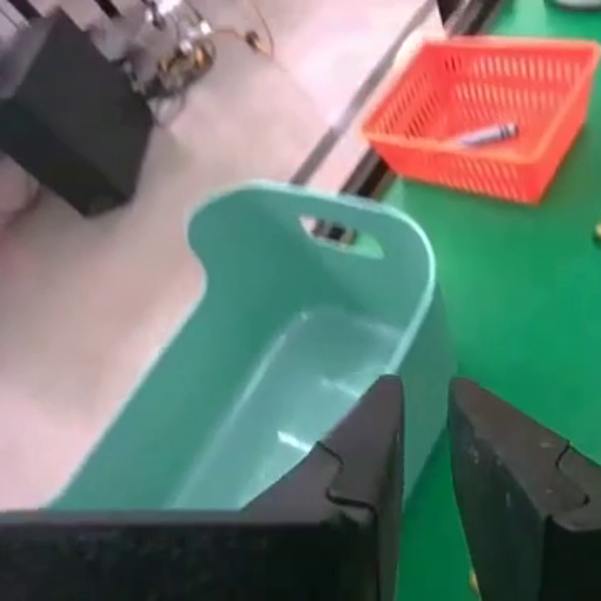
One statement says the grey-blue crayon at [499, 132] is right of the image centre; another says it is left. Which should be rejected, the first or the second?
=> the second
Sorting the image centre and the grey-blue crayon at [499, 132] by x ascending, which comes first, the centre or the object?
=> the centre
